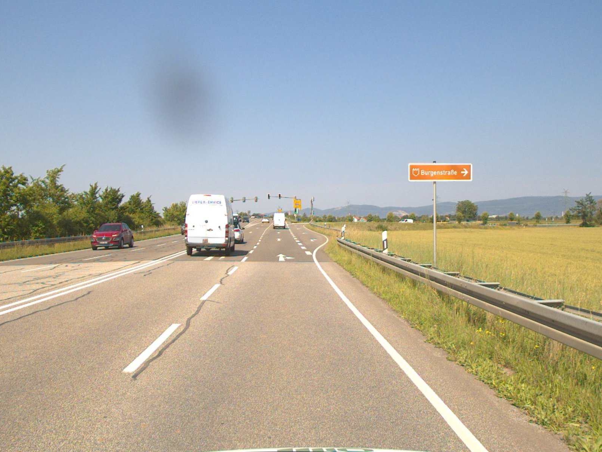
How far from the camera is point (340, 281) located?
16207 millimetres

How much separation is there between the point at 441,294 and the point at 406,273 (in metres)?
2.76

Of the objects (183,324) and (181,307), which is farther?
(181,307)

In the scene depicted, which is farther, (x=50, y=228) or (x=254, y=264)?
(x=50, y=228)

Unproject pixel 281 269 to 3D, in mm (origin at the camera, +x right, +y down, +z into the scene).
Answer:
(-637, 1371, 20243)

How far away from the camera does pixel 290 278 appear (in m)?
17.0

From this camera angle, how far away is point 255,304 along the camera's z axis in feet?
38.4

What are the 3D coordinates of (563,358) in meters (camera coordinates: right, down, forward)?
(2.69, 1.29, 6.28)

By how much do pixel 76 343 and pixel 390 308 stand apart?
581 cm

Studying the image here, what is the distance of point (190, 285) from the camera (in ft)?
48.9

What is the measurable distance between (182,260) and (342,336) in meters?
17.0

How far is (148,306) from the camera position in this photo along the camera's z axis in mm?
11096

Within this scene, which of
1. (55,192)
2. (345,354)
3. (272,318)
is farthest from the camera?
(55,192)

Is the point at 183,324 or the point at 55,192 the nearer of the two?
the point at 183,324

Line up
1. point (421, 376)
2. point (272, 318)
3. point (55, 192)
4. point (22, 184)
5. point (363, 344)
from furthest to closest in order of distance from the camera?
point (55, 192) → point (22, 184) → point (272, 318) → point (363, 344) → point (421, 376)

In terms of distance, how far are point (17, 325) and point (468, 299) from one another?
6.60 metres

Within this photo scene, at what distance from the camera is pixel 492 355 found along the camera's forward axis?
7.12 metres

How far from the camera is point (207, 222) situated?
26.1m

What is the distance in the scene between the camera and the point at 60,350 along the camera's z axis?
287 inches

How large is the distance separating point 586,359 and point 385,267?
10.6 meters

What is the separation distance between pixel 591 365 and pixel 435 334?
2.58 metres

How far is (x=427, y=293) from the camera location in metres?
10.6

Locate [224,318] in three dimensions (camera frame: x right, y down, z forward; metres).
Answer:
(-1.25, 1.44, 9.88)
